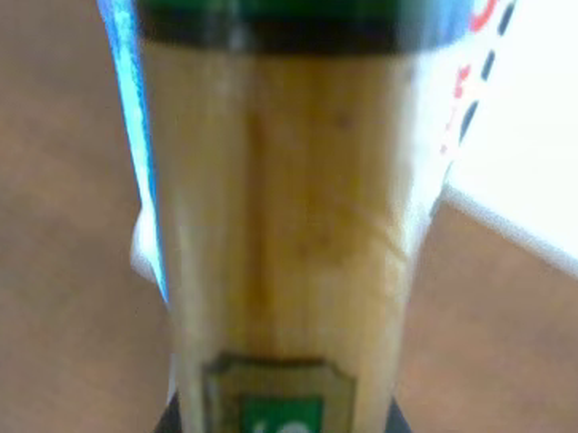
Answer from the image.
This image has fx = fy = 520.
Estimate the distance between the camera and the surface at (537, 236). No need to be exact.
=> 36 centimetres.
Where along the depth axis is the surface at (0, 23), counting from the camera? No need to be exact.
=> 33 centimetres.
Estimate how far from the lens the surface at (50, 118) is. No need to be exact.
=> 32 centimetres.
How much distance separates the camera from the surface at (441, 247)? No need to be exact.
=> 35 centimetres.
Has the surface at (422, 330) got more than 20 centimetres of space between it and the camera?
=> Yes.
